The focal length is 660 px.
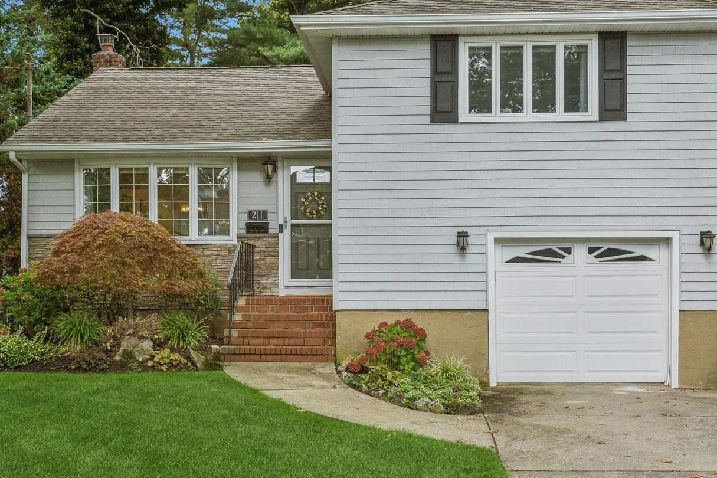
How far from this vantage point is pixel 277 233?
401 inches

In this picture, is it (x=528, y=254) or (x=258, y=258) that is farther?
(x=258, y=258)

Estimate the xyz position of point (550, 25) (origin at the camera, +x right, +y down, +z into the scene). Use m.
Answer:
(2.37, -2.63, 8.03)

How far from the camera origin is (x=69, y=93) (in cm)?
1222

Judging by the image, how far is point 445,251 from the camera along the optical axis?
8371 millimetres

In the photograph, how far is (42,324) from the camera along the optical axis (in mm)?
8799

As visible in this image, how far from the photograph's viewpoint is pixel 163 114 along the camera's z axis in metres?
11.2

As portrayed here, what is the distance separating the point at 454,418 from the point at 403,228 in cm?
283

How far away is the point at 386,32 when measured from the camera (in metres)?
8.34

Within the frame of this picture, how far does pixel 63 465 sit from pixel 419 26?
6.18 m

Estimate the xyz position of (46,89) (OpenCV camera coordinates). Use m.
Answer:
(-7.87, -3.76, 16.91)

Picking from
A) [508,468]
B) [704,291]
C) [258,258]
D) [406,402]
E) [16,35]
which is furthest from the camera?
[16,35]

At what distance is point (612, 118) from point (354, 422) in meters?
5.05

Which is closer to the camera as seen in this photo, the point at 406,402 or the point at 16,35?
the point at 406,402

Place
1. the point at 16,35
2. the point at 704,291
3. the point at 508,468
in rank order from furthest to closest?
1. the point at 16,35
2. the point at 704,291
3. the point at 508,468

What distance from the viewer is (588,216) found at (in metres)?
8.21

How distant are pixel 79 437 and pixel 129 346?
9.74 ft

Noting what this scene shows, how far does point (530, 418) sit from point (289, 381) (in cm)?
268

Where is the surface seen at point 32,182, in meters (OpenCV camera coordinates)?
(-5.12, -0.89, 10.54)

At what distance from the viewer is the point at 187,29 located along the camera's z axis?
22.8 meters

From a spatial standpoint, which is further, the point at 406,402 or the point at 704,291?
the point at 704,291

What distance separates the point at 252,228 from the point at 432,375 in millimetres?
4119

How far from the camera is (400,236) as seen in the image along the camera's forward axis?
8.42 m
